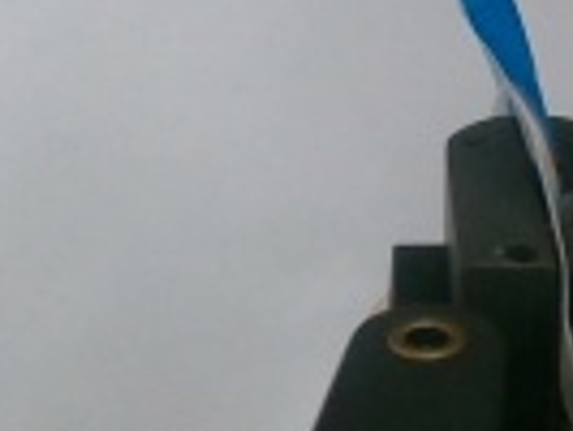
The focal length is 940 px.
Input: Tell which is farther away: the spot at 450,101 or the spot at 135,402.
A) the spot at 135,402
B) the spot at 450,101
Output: B
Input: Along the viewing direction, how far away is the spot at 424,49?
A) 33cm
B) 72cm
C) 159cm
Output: A
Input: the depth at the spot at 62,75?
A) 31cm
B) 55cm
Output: A
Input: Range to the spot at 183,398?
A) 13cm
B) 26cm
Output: B
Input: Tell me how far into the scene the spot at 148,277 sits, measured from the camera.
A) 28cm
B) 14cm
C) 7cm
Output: A
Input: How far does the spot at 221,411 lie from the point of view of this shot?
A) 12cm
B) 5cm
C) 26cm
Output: C
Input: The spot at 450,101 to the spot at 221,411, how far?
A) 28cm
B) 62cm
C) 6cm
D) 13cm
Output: D
